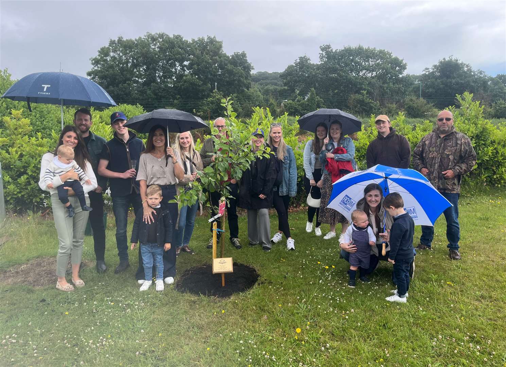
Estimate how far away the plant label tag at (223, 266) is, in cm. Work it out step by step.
Edge pixels: (212, 265), (232, 265)
True size ~ 25.7 cm
Apparent size = 232 - 212 = 20 px
Focal length ~ 300 px
Distance from the camera = focal length * true size / apparent size = 300 * 25.7 / 20 = 385.5 cm
